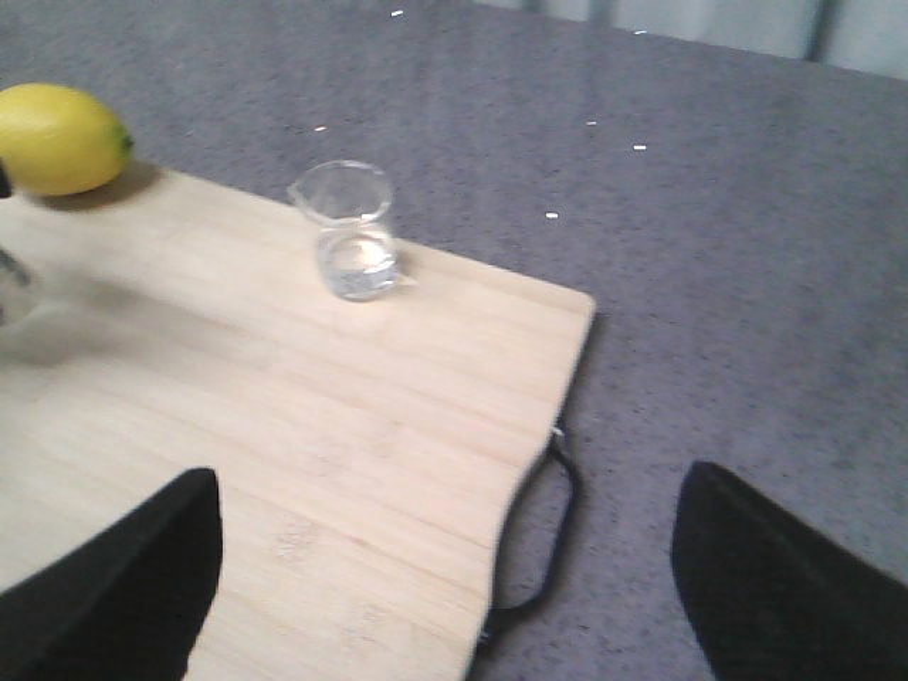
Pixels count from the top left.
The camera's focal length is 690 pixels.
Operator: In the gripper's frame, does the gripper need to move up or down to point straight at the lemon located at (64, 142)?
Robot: up
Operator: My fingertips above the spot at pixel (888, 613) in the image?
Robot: yes
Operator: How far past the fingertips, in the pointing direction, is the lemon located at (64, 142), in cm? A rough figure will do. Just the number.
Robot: 31
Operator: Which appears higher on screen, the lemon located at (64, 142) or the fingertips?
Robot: the lemon located at (64, 142)
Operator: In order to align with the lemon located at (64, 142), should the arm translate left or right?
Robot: left
